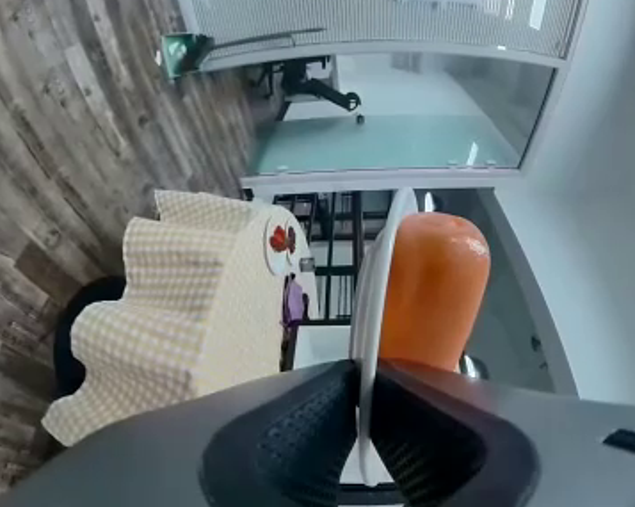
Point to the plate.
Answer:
(367, 281)

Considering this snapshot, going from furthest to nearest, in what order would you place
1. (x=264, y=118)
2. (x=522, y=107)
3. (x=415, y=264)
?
(x=264, y=118) → (x=522, y=107) → (x=415, y=264)

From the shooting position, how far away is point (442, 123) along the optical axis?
2157 millimetres

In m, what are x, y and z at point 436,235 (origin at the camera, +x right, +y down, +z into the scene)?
(0.046, -0.007, 0.098)

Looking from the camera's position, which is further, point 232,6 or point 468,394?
point 232,6

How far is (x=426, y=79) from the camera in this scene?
2379 millimetres

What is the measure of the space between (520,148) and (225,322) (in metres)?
2.274

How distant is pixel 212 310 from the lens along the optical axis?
0.419 m

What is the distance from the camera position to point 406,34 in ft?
3.722

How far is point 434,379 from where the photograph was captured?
8.3 cm

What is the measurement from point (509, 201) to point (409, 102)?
4.867 ft

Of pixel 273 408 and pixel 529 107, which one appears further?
pixel 529 107

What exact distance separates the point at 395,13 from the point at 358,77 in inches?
64.69

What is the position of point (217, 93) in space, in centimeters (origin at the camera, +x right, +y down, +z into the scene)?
(-71.3, -107.0, 163.8)

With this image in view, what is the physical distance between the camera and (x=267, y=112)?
2.587 meters

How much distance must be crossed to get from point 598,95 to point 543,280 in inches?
54.44

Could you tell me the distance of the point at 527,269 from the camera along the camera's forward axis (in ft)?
4.725

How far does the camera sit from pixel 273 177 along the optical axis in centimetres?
202.2

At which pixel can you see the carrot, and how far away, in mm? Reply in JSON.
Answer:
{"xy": [433, 292], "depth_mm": 99}
